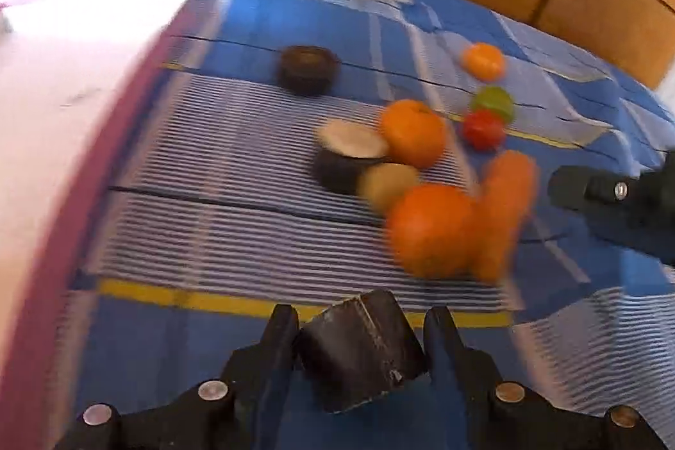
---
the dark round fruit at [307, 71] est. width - 4 cm
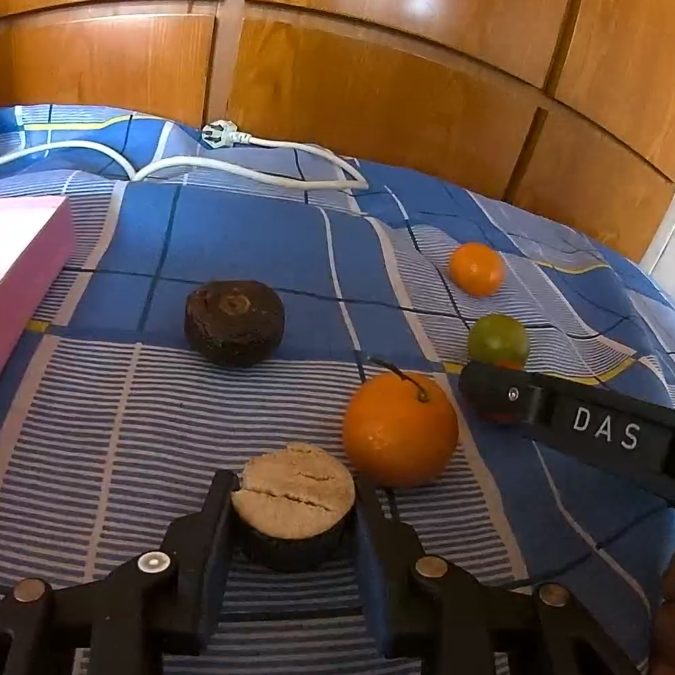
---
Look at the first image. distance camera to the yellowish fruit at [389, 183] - 17 cm
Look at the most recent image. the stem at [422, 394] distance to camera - 13 cm
